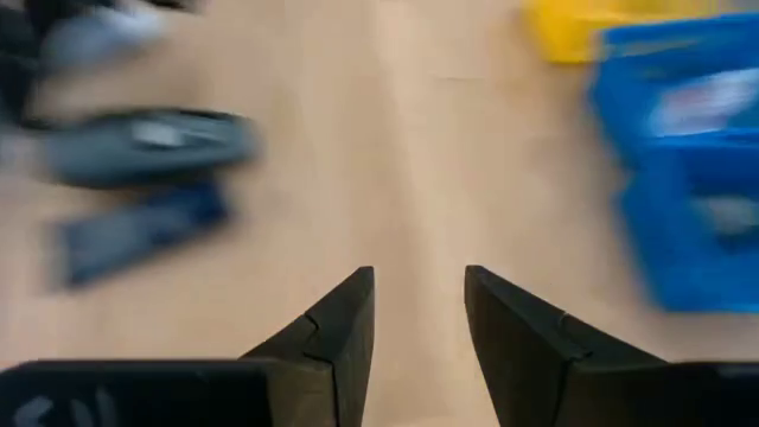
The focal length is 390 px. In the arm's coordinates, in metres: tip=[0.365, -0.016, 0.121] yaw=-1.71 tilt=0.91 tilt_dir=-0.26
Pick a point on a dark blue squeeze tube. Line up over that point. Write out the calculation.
Dark blue squeeze tube: pixel (112, 239)
Spot straight below the gripper: (369, 361)
Offset right in the image ~ -0.149 m
Offset up in the image ~ 0.059 m
Image right, in the arm's axes = (cos(yaw), sin(yaw)) = (cos(-1.71), sin(-1.71)) = (-0.139, -0.990)
Image up, in the arm's axes = (-sin(yaw), cos(yaw)) = (0.990, -0.139)
Move = offset right * image right + offset up * image up = -0.149 * (-0.139, -0.990) + 0.059 * (0.990, -0.139) = (0.079, 0.139) m
New position = tip + move = (0.365, -0.016) + (0.079, 0.139) = (0.444, 0.123) m
Length of the move = sqrt(0.079**2 + 0.139**2) = 0.160 m
Lined up to begin with (within 0.02 m)? 0.160 >= 0.02, so no
